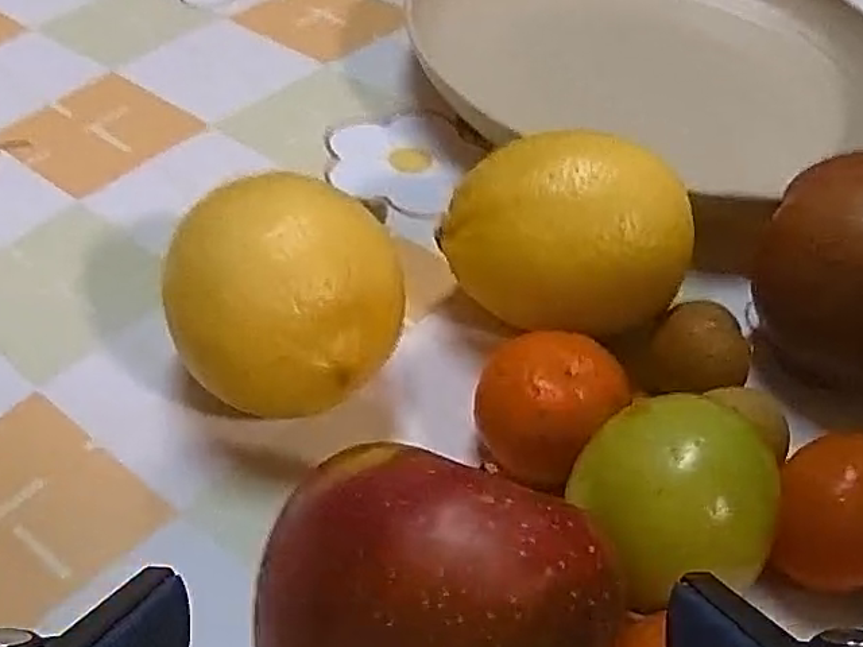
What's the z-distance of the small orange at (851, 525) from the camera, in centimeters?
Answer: 20.7 cm
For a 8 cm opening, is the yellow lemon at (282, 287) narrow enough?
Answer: yes
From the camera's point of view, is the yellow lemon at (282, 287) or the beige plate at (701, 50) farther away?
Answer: the beige plate
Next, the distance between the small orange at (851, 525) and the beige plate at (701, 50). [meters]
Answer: 0.239 m
